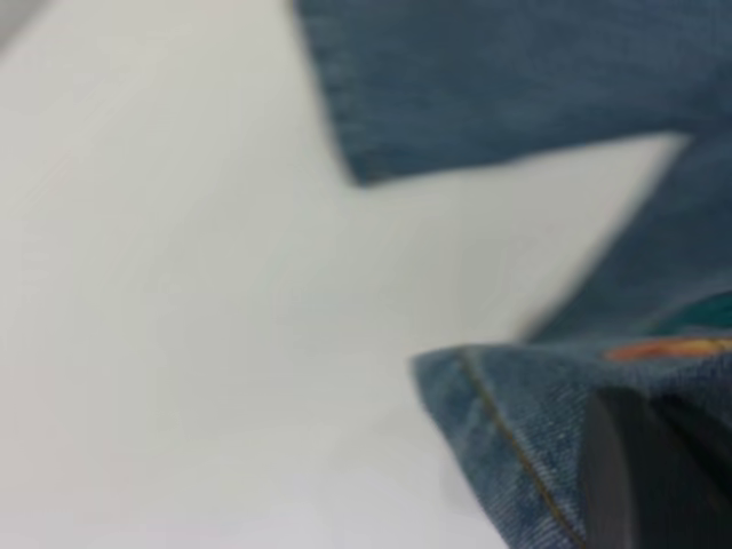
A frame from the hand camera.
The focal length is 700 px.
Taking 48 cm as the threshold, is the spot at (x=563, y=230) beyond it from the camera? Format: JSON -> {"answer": false}
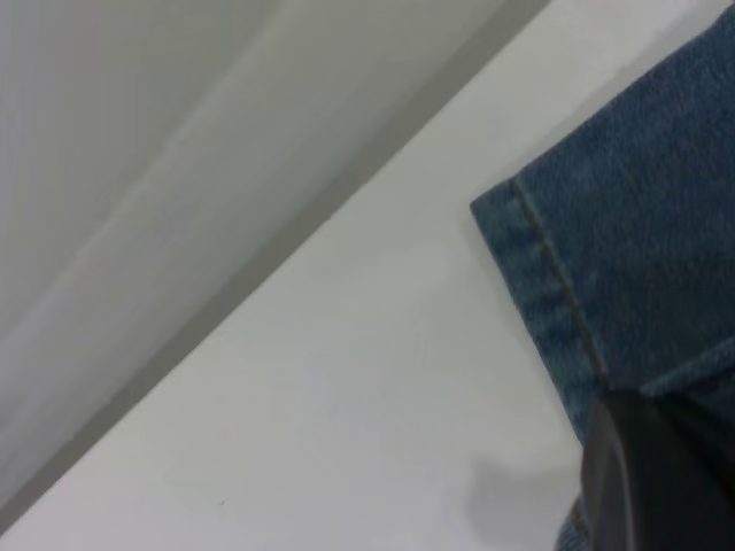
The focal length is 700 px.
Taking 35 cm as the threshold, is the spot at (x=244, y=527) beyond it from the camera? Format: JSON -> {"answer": false}
